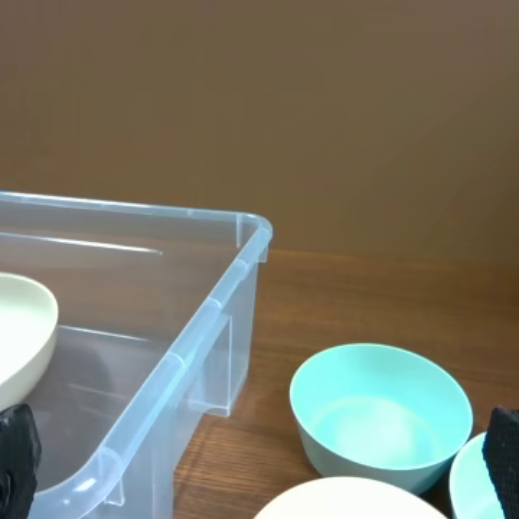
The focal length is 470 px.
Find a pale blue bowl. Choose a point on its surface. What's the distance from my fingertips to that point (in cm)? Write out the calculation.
Where the fingertips would meet: pixel (272, 429), depth ≈ 9.5 cm
Pale blue bowl: pixel (379, 402), depth ≈ 36.3 cm
Ahead = object depth − fingertip depth = 36.3 − 9.5 = 26.8 cm
Right of the fingertips ≈ 8.3 cm
Down from the fingertips ≈ 7.8 cm
Straight-line distance = √(ahead² + right² + down²) = √(26.8² + 8.3² + 7.8²) = 29.1 cm
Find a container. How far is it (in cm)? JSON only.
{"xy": [149, 267], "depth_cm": 40.7}
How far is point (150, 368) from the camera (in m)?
0.405
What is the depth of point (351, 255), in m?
0.629
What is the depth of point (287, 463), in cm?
31.9
